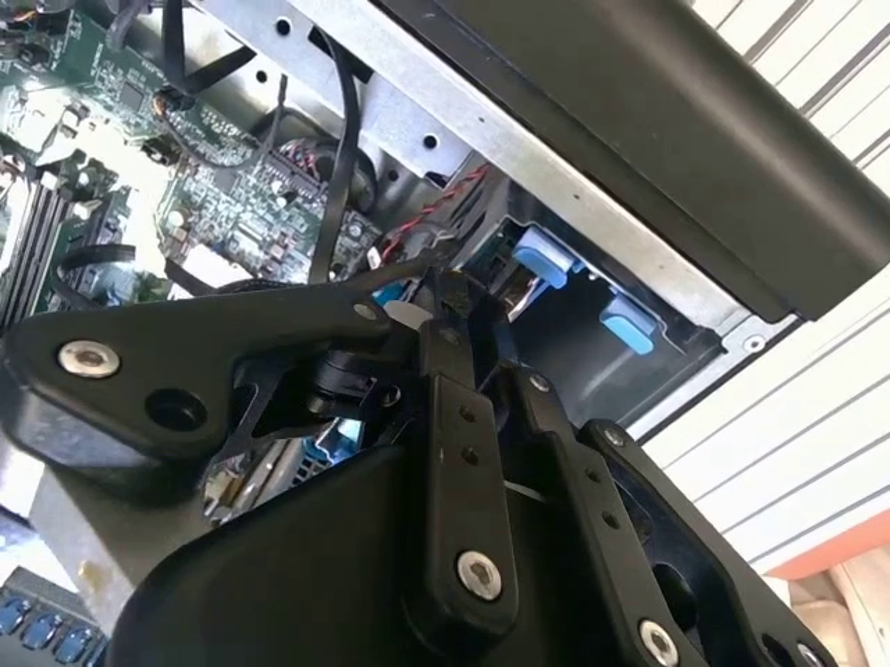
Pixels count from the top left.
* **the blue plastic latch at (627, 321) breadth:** 1 cm.
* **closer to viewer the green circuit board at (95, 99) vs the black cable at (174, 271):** The black cable.
